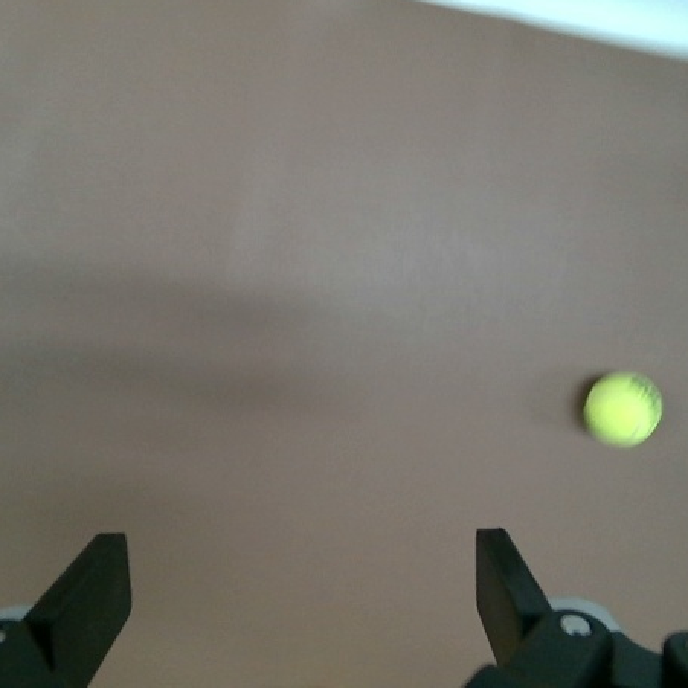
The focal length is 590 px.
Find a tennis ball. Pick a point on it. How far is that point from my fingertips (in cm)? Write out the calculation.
Where the fingertips would meet: pixel (303, 539), depth ≈ 16.4 cm
Tennis ball: pixel (621, 412), depth ≈ 55.4 cm
Ahead = object depth - fingertip depth = 55.4 - 16.4 = 39.0 cm
Right of the fingertips ≈ 27.4 cm
Down from the fingertips ≈ 2.4 cm
Straight-line distance = sqrt(ahead^2 + right^2 + down^2) = sqrt(39.0^2 + 27.4^2 + 2.4^2) = 47.7 cm
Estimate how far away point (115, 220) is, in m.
0.574
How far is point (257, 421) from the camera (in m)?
0.596
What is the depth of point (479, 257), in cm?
58.7
